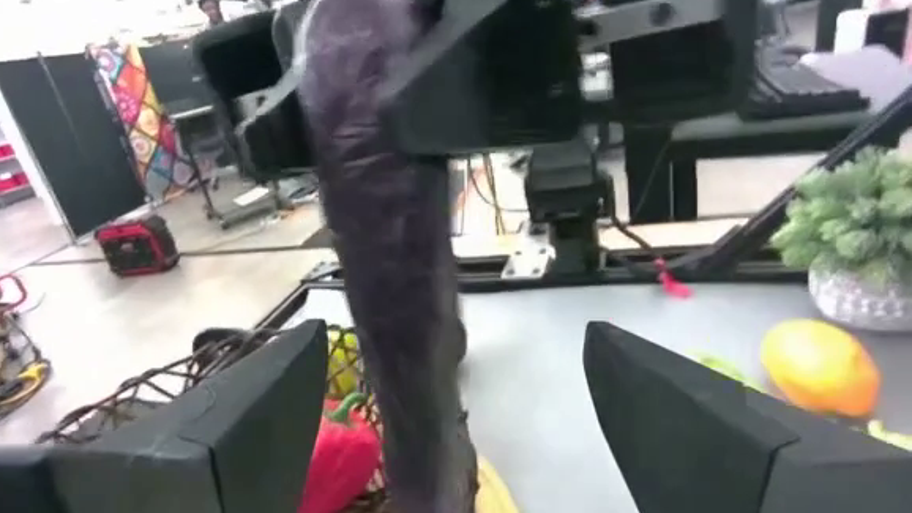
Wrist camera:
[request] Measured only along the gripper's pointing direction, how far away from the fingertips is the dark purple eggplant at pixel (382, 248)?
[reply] Approximately 17 millimetres
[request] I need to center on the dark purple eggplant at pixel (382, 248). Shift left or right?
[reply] Left
